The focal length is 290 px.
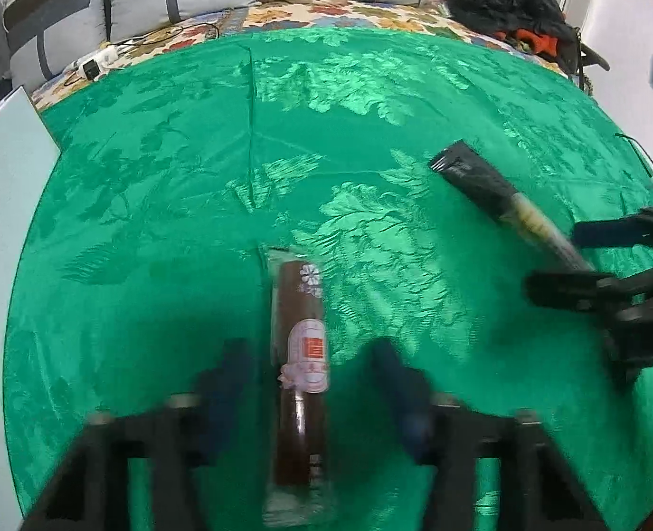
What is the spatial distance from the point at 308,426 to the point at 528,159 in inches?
10.16

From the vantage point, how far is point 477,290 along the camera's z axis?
139 mm

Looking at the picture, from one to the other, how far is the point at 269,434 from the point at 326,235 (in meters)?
0.10

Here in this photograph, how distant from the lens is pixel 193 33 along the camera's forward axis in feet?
1.77

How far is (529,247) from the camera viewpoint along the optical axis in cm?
15.4

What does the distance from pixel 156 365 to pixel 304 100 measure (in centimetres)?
21.9

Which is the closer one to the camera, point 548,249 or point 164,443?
point 164,443

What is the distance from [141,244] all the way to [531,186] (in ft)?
0.90

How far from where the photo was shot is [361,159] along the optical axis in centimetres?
18.1

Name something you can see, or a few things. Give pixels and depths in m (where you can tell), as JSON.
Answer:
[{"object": "long pack", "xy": [506, 204], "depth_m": 0.157}, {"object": "power strip", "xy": [94, 61]}, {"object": "green cloth", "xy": [212, 179], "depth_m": 0.169}]

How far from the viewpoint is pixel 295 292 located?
0.12 m

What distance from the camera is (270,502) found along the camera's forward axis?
0.273ft

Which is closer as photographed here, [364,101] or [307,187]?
[307,187]

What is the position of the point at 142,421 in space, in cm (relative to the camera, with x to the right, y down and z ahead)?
(-5.2, 4.5, 6.3)

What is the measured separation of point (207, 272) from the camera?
13.9cm

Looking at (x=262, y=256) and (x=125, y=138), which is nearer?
(x=262, y=256)

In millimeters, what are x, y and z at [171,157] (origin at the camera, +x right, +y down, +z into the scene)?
(-112, -79, 181)

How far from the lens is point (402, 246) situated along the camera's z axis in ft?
0.49
